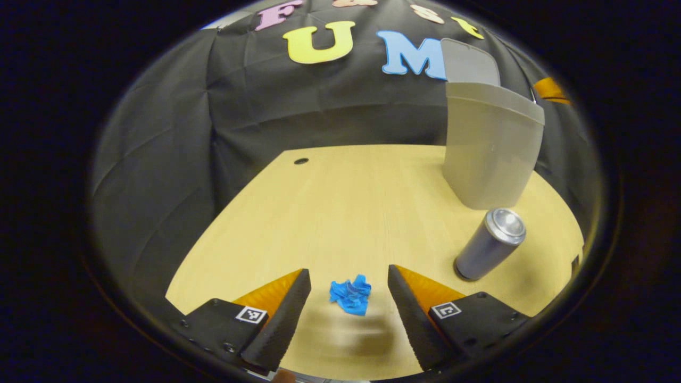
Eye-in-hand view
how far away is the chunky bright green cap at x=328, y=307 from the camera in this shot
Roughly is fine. I can't spot any chunky bright green cap.
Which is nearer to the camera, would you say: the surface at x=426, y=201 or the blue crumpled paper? Of the surface at x=426, y=201 and the blue crumpled paper, the lower depth value goes to the blue crumpled paper.
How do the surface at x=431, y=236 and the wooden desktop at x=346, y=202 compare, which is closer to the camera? For the surface at x=431, y=236 versus the wooden desktop at x=346, y=202, closer to the camera is the surface at x=431, y=236.
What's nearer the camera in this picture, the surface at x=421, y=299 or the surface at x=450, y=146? Checking the surface at x=421, y=299 against the surface at x=450, y=146, the one with less depth is the surface at x=421, y=299.
